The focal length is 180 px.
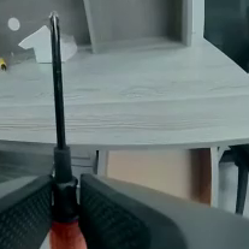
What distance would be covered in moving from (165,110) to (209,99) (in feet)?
0.258

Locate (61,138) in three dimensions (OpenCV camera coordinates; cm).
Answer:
(-3.6, 0.9, 10.4)

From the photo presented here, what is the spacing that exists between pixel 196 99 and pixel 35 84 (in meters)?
0.323

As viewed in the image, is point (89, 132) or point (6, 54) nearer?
point (89, 132)

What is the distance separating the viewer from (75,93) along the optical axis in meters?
0.330

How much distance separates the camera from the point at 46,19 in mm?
501

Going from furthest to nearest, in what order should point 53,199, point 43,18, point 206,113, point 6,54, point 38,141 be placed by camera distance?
1. point 6,54
2. point 43,18
3. point 206,113
4. point 38,141
5. point 53,199

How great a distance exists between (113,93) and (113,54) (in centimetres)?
18.8

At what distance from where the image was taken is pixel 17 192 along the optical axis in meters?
0.078

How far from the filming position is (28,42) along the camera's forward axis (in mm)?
409

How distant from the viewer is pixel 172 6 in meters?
0.494

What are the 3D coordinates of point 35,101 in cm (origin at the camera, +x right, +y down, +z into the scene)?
(-16.6, -4.0, 31.5)

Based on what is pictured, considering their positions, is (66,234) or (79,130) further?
(79,130)

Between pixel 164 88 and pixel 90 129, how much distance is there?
0.498 feet

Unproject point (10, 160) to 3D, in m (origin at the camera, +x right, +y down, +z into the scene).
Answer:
(-0.498, 0.184, 0.720)

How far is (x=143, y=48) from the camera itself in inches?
18.69

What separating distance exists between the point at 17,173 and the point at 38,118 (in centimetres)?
56.3

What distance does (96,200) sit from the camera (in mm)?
97

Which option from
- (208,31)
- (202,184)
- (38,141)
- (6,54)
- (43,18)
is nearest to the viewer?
(38,141)

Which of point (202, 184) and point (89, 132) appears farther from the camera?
point (202, 184)

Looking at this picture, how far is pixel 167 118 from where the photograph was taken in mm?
267

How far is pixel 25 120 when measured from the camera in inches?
10.74

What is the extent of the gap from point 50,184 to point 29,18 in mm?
616
